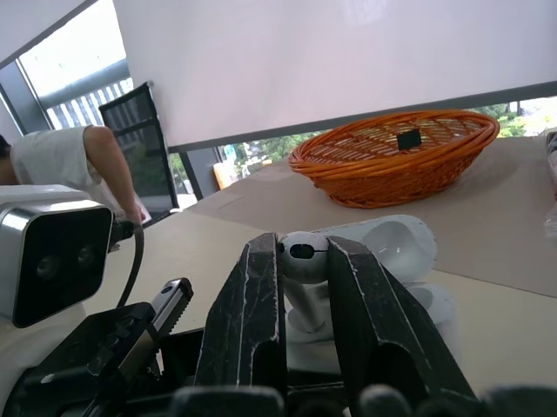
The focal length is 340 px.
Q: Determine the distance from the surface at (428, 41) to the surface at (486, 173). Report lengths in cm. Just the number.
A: 39.9
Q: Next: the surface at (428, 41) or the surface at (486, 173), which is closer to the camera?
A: surface at (486, 173)
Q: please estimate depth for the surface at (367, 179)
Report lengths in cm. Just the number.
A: 37.7
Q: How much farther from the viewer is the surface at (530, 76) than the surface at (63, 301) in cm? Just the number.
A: 49.5
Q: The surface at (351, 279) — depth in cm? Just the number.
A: 7.3
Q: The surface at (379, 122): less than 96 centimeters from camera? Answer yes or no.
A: Yes
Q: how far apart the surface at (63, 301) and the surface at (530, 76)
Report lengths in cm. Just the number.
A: 77.9
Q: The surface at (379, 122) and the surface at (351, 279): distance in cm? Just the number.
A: 53.7
